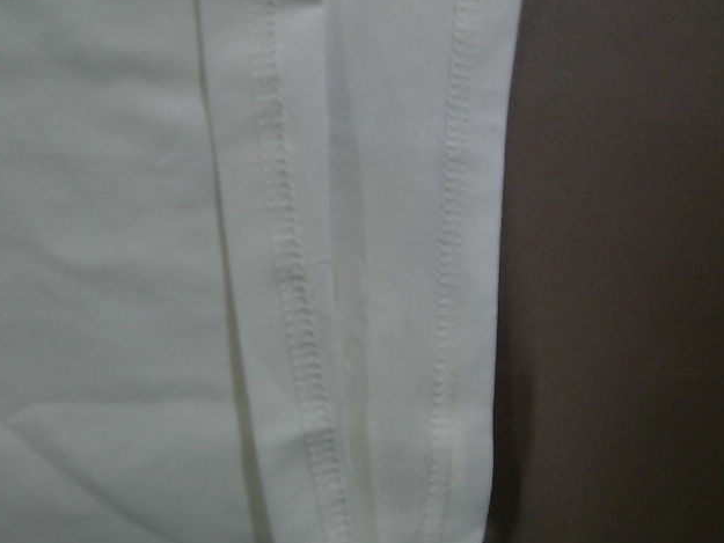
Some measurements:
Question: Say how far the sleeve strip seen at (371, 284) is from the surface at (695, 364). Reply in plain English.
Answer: Somewhere around 10.8 centimetres.

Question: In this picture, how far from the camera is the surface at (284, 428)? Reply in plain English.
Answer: Roughly 14.5 centimetres.

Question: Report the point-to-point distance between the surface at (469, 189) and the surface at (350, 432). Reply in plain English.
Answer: I get 7.5 centimetres.

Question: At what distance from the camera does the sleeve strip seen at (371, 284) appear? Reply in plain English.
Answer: Looks like 14.5 centimetres.

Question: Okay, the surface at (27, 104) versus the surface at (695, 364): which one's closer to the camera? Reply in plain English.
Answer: The surface at (27, 104), it seems.

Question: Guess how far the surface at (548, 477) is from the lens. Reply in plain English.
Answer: The depth is 16.2 centimetres.

